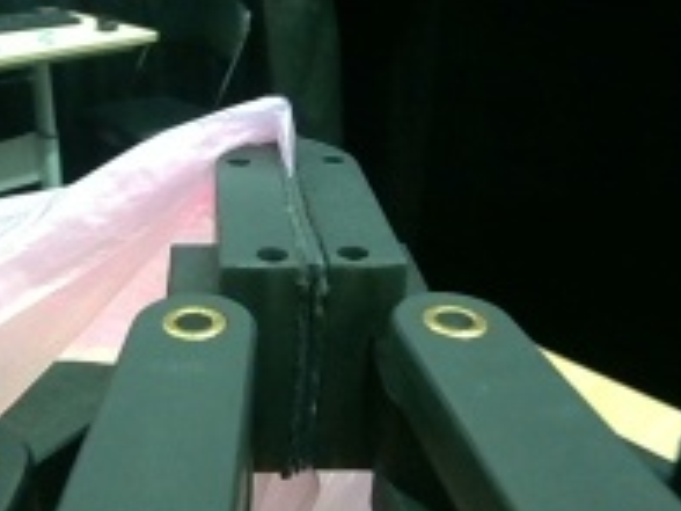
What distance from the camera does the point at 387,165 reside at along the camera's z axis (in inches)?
69.04

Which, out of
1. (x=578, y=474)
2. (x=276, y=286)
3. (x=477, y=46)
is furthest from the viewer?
(x=477, y=46)

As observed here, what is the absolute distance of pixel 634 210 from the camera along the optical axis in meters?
1.38

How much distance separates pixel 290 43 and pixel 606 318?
2.775 feet

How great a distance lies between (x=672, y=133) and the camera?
1.29m

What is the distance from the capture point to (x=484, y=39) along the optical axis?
146.3 centimetres

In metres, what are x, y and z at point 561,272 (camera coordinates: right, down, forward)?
(0.408, 0.029, 1.518)

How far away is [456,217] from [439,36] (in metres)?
0.38

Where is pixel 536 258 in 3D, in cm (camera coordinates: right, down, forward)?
(37.1, 0.3, 154.6)

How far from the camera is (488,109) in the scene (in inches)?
59.70

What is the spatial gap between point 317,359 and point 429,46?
1544 millimetres

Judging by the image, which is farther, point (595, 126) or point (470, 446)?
point (595, 126)

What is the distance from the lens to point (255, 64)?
7.510 feet

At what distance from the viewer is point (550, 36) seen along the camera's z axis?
137.1 centimetres

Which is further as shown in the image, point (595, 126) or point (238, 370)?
point (595, 126)

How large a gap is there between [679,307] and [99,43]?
1.34 meters

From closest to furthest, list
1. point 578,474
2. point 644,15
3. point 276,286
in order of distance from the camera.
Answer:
point 578,474 → point 276,286 → point 644,15

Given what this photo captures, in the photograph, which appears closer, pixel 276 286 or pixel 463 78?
pixel 276 286

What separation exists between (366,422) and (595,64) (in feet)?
4.46

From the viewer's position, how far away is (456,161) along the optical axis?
1.61 m

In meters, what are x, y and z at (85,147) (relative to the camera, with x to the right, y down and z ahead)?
(-0.872, -0.366, 2.463)

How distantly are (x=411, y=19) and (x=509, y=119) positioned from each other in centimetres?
29.4

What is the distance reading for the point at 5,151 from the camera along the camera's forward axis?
2.11 m
